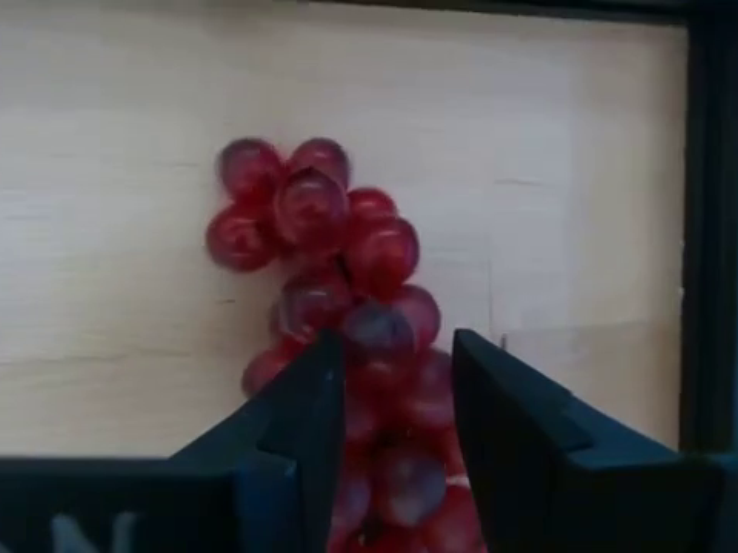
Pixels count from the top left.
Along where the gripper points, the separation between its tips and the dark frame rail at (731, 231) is 0.06 metres.
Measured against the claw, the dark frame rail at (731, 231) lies right.
